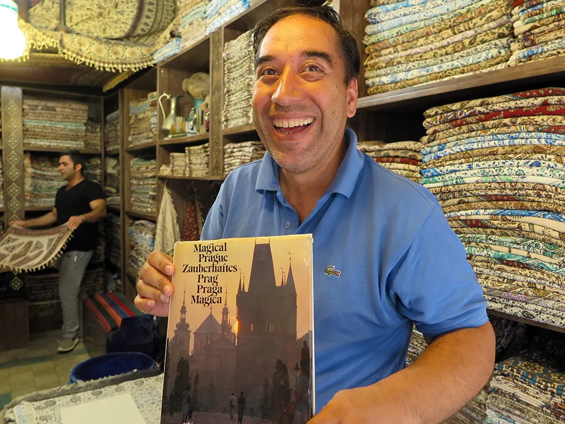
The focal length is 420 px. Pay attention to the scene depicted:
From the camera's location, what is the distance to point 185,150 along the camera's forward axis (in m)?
2.91

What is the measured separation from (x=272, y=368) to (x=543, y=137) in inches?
33.5

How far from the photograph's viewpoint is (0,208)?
14.0ft

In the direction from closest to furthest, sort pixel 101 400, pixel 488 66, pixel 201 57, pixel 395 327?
1. pixel 395 327
2. pixel 488 66
3. pixel 101 400
4. pixel 201 57

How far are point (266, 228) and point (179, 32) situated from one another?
7.41ft

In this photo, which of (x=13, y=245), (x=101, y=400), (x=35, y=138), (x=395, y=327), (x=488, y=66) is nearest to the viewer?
(x=395, y=327)

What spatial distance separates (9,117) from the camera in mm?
4226

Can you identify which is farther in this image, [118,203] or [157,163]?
[118,203]

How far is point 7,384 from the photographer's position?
337 centimetres

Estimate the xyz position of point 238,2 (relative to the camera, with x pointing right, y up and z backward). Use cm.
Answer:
(-22, 105, -211)

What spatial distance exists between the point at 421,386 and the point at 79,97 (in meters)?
5.15

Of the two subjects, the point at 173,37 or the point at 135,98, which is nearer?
the point at 173,37

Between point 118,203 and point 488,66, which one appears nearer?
point 488,66

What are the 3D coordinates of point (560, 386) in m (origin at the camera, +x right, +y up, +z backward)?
(0.69, -0.43, -1.03)

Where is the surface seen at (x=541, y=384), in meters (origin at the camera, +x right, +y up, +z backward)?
(0.66, -0.44, -1.06)

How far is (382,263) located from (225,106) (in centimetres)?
168

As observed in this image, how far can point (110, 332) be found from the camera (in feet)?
10.0

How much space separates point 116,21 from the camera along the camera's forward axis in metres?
3.04

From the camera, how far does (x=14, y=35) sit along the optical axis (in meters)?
2.19

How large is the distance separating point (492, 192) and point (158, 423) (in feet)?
4.05

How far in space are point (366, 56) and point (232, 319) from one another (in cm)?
114

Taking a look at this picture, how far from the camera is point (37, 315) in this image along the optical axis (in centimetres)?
451

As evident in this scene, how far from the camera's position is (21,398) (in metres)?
1.39
